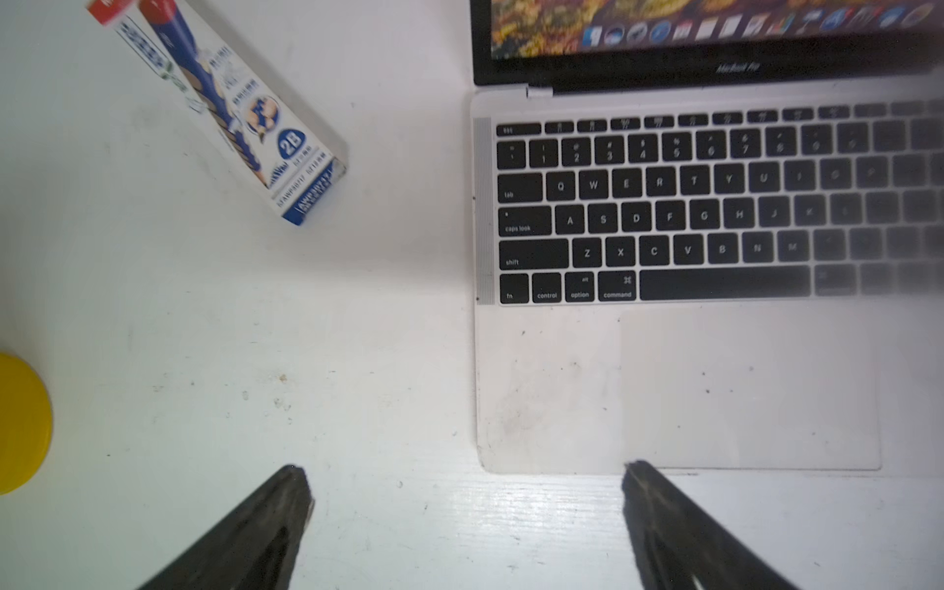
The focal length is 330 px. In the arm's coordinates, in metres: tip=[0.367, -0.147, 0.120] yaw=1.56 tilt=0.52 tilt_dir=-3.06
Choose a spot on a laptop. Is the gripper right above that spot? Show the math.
Laptop: at (709, 146)
Going straight down, the gripper lands at: (476, 387)
Offset right in the picture ≈ 0.137 m
Offset up in the picture ≈ 0.132 m
Picture right, in the arm's axes = (cos(yaw), sin(yaw)) = (cos(1.56), sin(1.56)) = (0.011, 1.000)
Picture up, in the arm's axes = (-sin(yaw), cos(yaw)) = (-1.000, 0.011)
Move = offset right × picture right + offset up × picture up = 0.137 × (0.011, 1.000) + 0.132 × (-1.000, 0.011) = (-0.130, 0.138) m
Target = tip + move = (0.367, -0.147) + (-0.130, 0.138) = (0.237, -0.009) m
Distance to move = √((-0.130)² + 0.138²) = 0.190 m
Lined up (within 0.02 m)? 0.190 ≥ 0.02, so no
